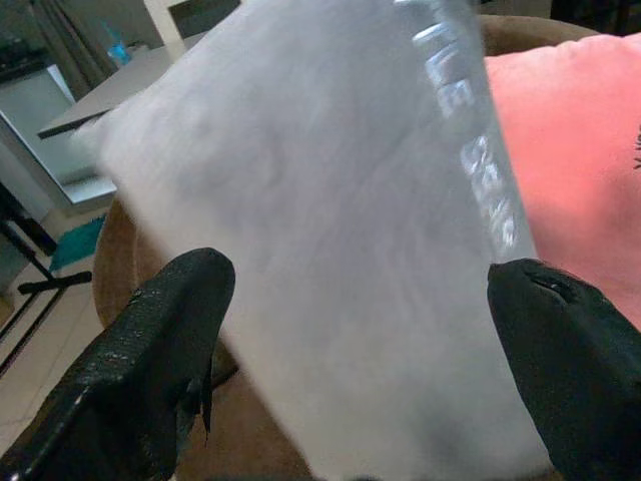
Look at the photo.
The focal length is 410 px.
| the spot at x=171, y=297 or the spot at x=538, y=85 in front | the spot at x=171, y=297 |
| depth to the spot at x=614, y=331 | 68 millimetres |
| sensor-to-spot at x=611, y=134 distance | 429 millimetres |
